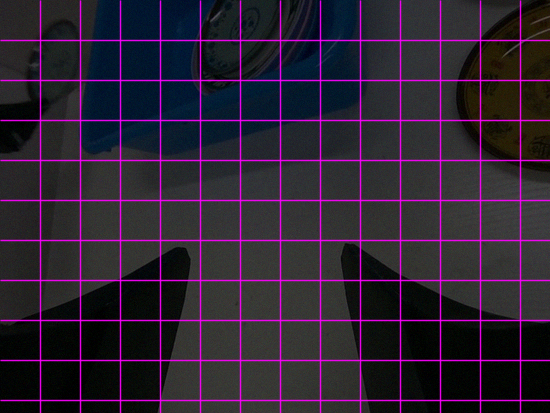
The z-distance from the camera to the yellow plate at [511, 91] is twenty-eight centimetres.
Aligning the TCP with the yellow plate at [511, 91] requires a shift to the right.
